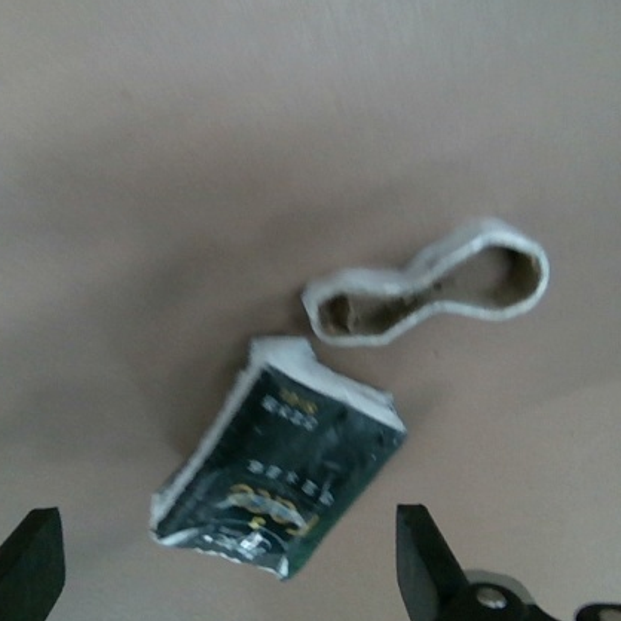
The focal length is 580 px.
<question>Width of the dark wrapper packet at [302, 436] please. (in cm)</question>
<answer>About 5.2 centimeters.</answer>
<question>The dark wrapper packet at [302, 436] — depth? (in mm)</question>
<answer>About 178 millimeters.</answer>
